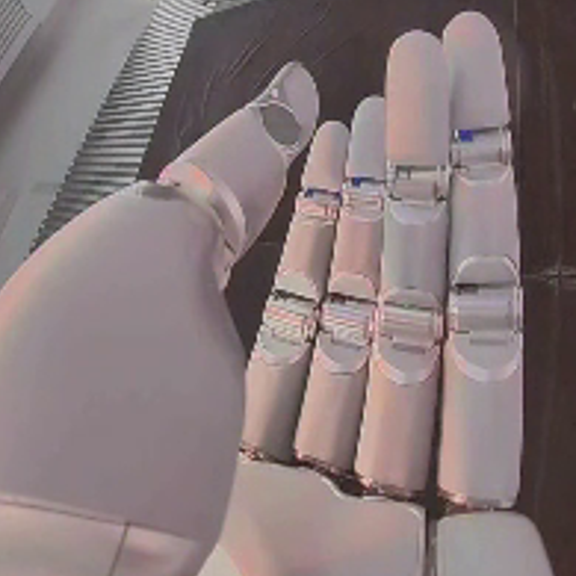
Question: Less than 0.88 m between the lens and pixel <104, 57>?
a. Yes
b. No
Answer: b

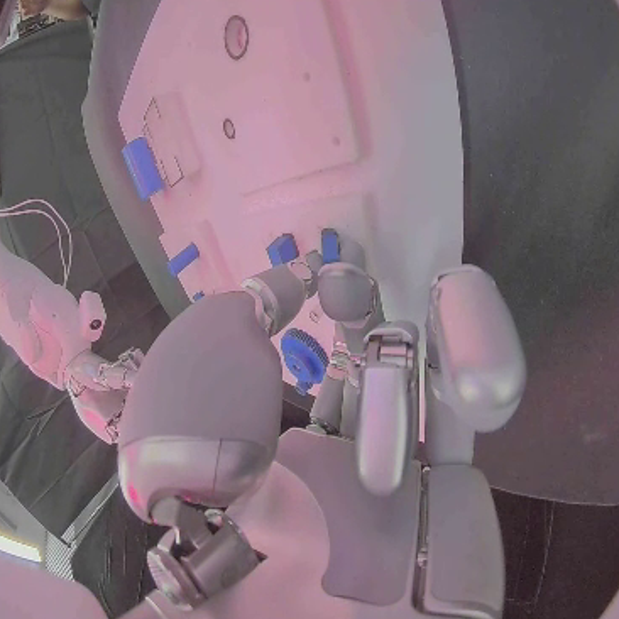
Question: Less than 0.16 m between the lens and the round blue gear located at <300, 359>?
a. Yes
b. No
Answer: b

